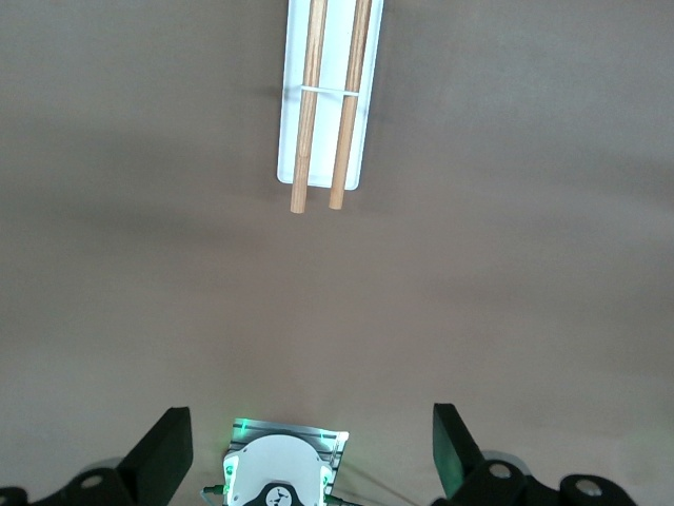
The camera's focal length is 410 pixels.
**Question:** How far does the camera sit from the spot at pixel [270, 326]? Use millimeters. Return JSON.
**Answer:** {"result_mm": 621}

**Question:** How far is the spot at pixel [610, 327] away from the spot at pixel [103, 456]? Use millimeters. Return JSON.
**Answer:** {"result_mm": 882}

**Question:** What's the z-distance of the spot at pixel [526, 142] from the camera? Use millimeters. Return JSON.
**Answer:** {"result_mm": 533}

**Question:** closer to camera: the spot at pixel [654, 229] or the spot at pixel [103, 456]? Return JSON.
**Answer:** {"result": "spot at pixel [654, 229]"}

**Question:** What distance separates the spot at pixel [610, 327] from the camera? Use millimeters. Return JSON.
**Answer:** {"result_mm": 654}

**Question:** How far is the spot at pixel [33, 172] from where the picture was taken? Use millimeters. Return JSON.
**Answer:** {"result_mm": 514}

